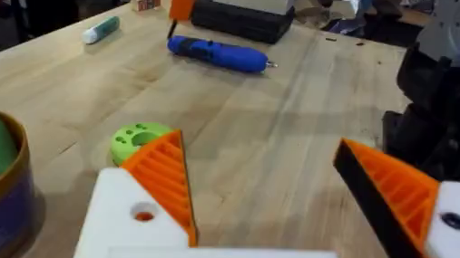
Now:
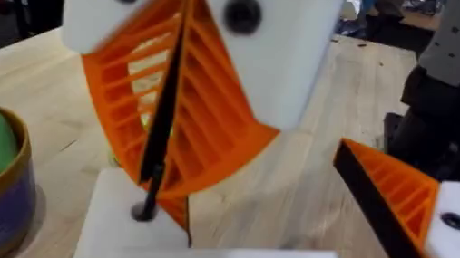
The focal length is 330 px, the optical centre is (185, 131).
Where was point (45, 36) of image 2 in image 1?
[44, 39]
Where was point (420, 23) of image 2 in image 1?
[418, 20]
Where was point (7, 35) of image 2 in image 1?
[6, 39]
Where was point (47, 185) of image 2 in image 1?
[47, 188]
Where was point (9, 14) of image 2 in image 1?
[8, 17]
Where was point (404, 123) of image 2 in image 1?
[403, 121]
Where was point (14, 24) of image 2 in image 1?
[14, 28]
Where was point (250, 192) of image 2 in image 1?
[250, 192]
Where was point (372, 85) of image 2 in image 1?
[370, 84]
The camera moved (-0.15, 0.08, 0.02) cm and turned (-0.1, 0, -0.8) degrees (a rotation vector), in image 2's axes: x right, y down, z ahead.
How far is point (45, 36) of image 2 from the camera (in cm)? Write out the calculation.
Same point in image 1: (44, 39)
Lens distortion: small
Corrected for the turn = (44, 39) rotated by (0.1, 0, 0.8) degrees = (45, 36)
Parallax in x = 45 - 45 = 0 px, too small to triangulate
Depth ~ 72.0 cm
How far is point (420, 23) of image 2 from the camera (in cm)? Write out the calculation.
Same point in image 1: (418, 20)
Lens distortion: small
Corrected for the turn = (418, 20) rotated by (0.1, 0, 0.8) degrees = (420, 23)
Parallax in x = 420 - 420 = 0 px, too small to triangulate
Depth ~ 141.2 cm
